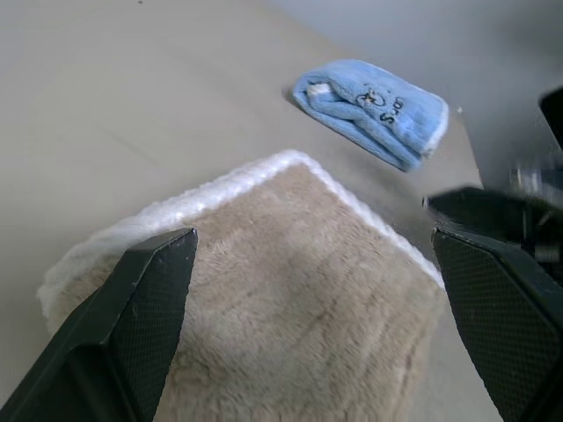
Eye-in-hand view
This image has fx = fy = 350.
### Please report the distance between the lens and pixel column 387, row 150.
35.1 cm

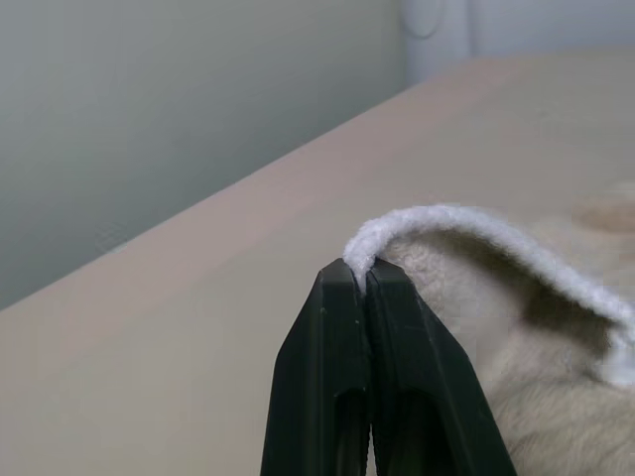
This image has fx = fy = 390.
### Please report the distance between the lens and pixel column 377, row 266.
8.6 cm

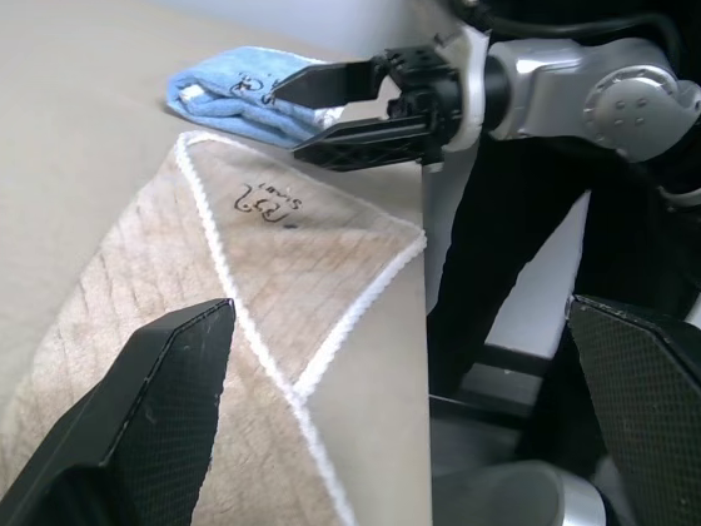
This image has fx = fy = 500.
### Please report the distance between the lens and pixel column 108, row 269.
28.2 cm

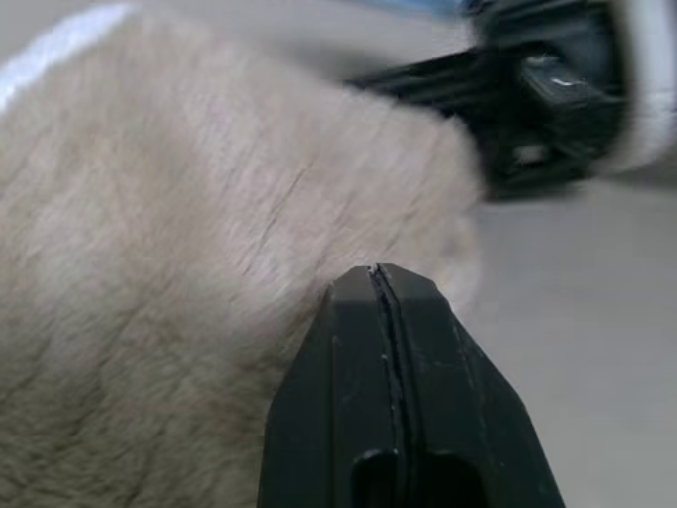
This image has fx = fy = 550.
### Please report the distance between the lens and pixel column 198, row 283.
9.8 cm

